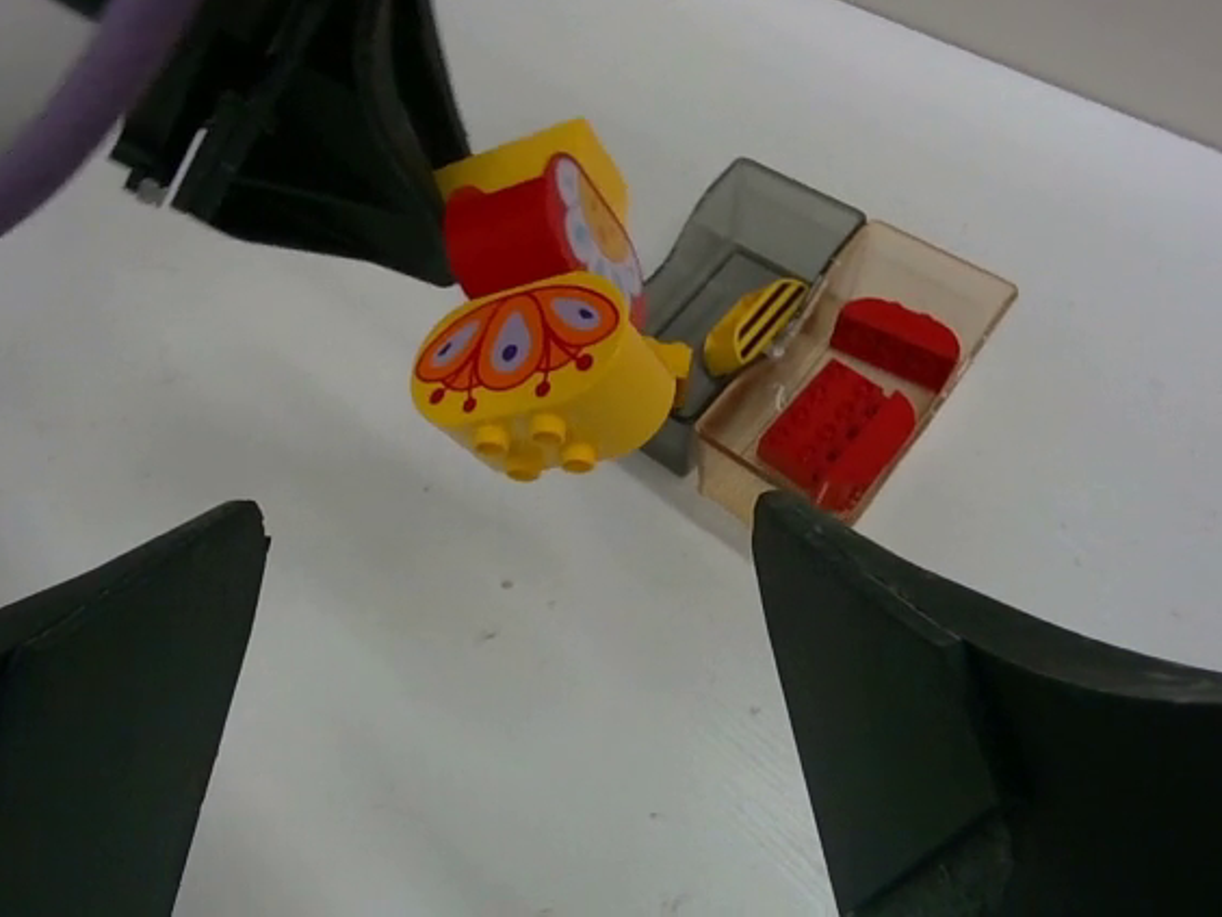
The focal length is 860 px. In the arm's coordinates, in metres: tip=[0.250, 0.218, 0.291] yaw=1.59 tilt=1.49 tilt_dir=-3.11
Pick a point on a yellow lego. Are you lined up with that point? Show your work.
Yellow lego: pixel (540, 376)
Where the gripper would land if lowered vertically: (592, 803)
Error right in the image ≈ 0.003 m
Error up in the image ≈ 0.053 m
Image right, in the arm's axes = (cos(yaw), sin(yaw)) = (cos(1.59), sin(1.59)) = (-0.019, 1.000)
Image up, in the arm's axes = (-sin(yaw), cos(yaw)) = (-1.000, -0.019)
Move = error right × image right + error up × image up = 0.003 × (-0.019, 1.000) + 0.053 × (-1.000, -0.019) = (-0.053, 0.002) m
Goal = tip + move = (0.250, 0.218) + (-0.053, 0.002) = (0.197, 0.220) m
Distance to move = √((-0.053)² + 0.002²) = 0.053 m
Lined up (within 0.02 m)? 0.053 ≥ 0.02, so no
